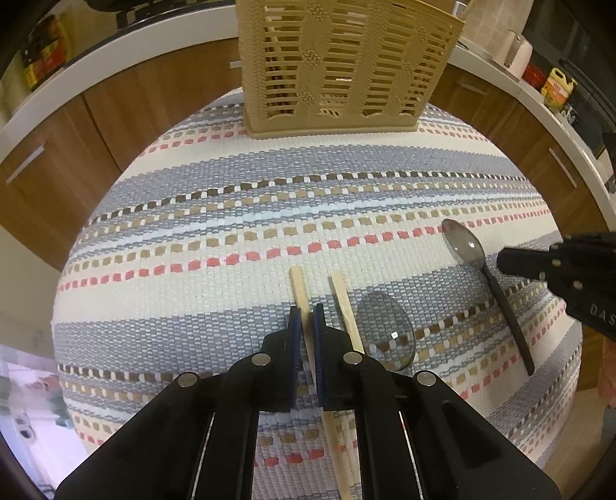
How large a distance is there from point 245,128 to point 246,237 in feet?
0.374

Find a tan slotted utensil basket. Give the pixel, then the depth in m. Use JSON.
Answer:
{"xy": [346, 69], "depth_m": 0.137}

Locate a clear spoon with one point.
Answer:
[387, 332]

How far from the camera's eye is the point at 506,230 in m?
0.173

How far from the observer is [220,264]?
0.453ft

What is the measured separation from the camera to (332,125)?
0.623 feet

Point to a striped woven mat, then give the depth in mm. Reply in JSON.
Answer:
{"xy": [230, 215], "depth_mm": 153}

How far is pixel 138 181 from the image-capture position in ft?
0.524

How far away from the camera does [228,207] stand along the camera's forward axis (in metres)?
0.155

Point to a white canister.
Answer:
[516,53]

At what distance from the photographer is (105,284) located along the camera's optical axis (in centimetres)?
12.3

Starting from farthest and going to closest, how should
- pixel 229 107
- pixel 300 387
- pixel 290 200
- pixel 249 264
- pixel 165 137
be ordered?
pixel 229 107
pixel 165 137
pixel 290 200
pixel 249 264
pixel 300 387

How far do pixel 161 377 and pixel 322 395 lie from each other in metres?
0.101

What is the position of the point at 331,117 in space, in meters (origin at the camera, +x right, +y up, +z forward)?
(0.020, 0.120, 0.180)

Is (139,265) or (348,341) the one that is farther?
(139,265)

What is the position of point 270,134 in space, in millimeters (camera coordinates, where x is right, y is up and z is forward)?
(-32, 104, 184)

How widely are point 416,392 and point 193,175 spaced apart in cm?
19.6

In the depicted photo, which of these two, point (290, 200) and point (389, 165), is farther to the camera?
point (389, 165)

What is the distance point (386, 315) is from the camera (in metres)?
0.134

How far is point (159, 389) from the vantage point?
0.103 metres

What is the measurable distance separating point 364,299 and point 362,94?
0.165 metres
